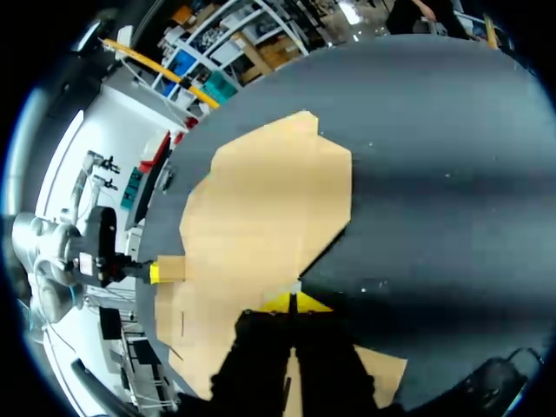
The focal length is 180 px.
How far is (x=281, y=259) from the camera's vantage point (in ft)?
0.48

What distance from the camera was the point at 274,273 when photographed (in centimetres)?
14.7

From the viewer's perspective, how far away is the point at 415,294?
86 millimetres

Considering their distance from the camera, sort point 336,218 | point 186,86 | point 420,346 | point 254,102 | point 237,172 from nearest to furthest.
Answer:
point 420,346
point 336,218
point 237,172
point 254,102
point 186,86

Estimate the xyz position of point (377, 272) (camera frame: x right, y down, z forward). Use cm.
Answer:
(5.6, 3.2, 10.5)

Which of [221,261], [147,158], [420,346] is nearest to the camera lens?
[420,346]

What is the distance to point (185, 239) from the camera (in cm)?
25.4

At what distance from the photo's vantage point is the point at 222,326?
16.3 cm

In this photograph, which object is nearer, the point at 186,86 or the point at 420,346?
the point at 420,346

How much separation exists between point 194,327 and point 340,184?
0.25 m

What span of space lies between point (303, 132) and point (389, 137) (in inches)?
3.60

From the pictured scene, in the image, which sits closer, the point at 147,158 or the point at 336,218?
the point at 336,218

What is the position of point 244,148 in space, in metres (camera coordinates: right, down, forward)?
(-0.064, -0.105, 0.233)

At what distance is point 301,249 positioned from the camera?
13.9cm

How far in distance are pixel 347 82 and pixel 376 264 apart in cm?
21.8

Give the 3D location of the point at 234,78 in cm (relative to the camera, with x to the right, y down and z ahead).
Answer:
(-82.7, -214.4, 197.0)

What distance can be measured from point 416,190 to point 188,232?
0.29 metres

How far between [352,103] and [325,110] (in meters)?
0.03

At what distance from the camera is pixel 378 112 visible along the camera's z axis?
13.7 centimetres

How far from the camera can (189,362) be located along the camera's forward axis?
0.18 metres

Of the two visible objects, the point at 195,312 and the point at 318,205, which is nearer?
the point at 318,205

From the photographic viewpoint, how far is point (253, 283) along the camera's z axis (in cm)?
15.6

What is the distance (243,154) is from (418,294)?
245mm
